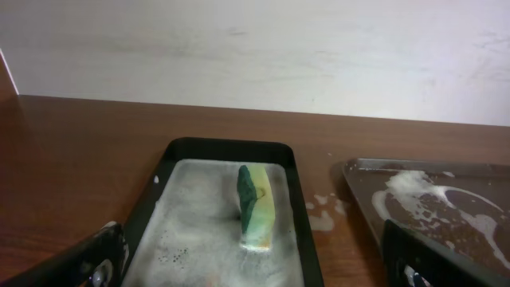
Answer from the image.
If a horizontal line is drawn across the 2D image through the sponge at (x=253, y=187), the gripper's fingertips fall below it.
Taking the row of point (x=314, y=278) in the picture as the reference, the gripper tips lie above it.
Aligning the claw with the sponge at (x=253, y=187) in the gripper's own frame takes 0.002 m to the left and 0.109 m down.
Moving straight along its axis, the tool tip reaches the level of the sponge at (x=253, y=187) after 0.181 m.
